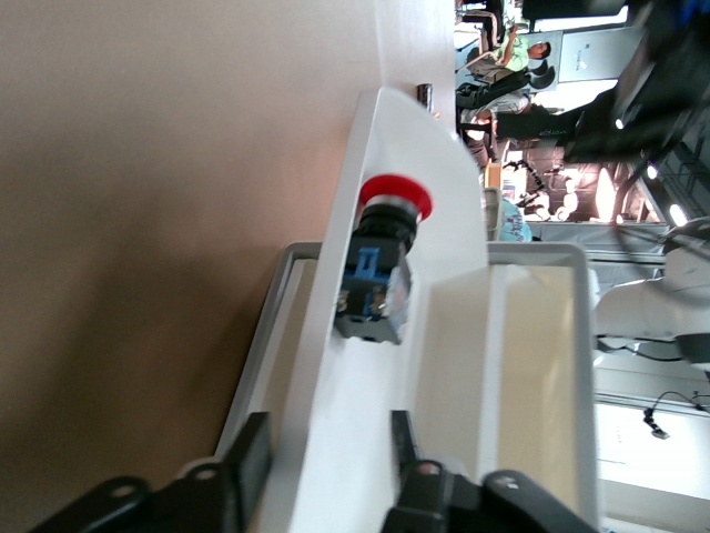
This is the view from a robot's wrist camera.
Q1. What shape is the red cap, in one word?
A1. Round

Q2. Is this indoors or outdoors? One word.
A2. Indoors

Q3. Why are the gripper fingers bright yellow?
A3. The gripper fingers are black, not yellow.

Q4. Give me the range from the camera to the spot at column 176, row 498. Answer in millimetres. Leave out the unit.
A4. 109

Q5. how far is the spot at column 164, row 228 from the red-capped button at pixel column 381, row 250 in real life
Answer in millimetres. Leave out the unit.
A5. 184

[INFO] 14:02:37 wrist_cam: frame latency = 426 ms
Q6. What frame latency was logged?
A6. 426 ms

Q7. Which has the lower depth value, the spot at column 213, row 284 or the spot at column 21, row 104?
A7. spot at column 21, row 104

